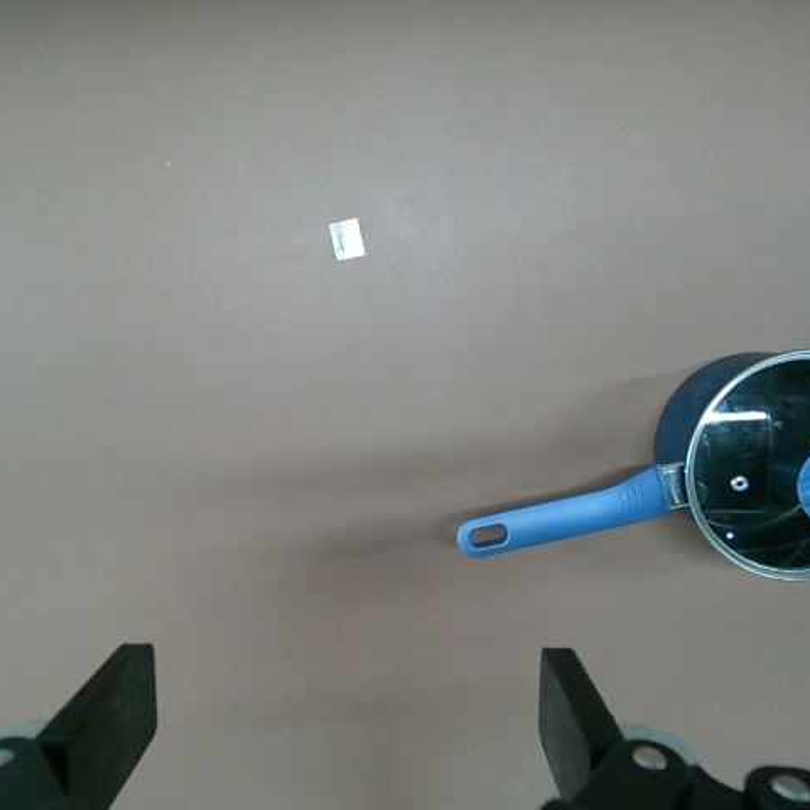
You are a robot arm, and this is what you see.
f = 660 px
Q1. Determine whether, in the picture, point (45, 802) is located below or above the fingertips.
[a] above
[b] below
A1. b

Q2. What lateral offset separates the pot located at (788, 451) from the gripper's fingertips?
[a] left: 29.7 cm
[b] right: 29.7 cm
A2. b

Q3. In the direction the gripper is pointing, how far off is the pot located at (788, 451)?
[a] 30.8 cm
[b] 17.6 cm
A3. a

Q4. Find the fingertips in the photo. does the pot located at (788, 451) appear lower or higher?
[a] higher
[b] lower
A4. a

